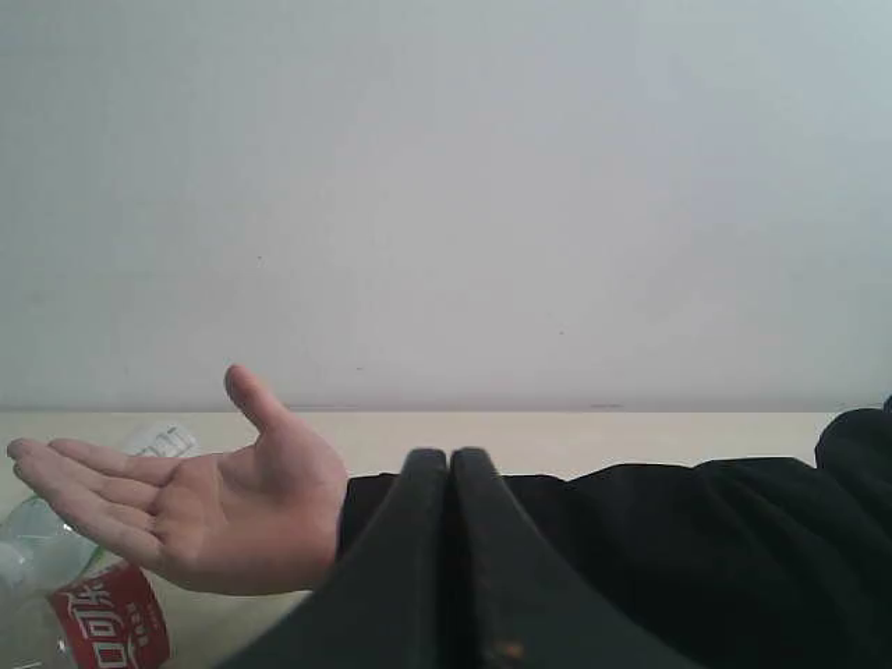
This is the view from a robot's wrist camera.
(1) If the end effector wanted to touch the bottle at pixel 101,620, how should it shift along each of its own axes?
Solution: 18.1 cm left / 21.0 cm down / 18.8 cm forward
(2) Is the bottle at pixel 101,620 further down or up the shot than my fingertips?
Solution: Down
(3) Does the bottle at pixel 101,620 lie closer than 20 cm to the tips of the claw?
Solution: No
